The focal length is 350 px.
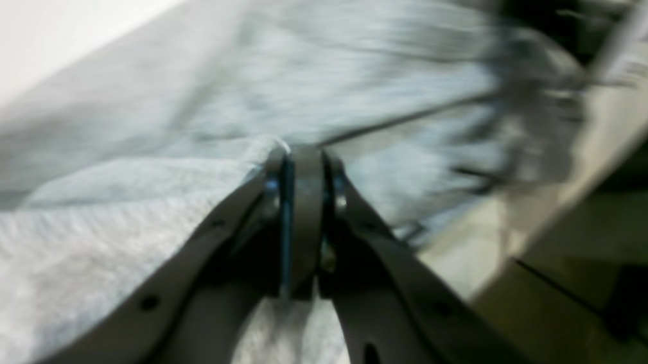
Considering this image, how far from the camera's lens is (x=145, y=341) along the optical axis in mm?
53

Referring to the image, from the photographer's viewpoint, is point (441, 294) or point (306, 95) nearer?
point (441, 294)

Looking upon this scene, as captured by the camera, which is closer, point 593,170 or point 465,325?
point 465,325

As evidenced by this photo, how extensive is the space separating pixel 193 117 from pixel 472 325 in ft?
0.487

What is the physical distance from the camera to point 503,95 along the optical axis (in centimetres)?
24.9

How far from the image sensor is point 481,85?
0.787 feet

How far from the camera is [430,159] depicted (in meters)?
0.226

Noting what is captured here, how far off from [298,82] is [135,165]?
3.62 inches

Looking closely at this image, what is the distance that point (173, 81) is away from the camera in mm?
162

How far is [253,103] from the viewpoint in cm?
17.8

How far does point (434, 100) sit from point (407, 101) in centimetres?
2.0

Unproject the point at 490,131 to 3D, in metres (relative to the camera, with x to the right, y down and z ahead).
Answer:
(0.114, -0.035, 0.247)

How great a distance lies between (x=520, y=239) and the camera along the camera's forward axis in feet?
0.872

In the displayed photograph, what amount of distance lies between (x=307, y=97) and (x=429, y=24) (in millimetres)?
97

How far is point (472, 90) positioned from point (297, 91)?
0.123 metres

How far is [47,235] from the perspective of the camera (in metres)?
0.136

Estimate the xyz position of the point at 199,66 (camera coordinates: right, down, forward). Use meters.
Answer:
(-0.060, -0.056, 0.166)

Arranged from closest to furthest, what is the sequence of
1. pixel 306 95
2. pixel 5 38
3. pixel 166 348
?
pixel 166 348 < pixel 5 38 < pixel 306 95

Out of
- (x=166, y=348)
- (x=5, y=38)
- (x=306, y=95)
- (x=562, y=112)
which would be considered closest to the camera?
(x=166, y=348)

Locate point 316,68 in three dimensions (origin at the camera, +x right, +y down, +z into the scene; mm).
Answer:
(-4, -62, 193)

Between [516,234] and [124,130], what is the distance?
0.264 metres

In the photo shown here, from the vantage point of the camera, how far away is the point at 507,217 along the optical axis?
0.259 metres
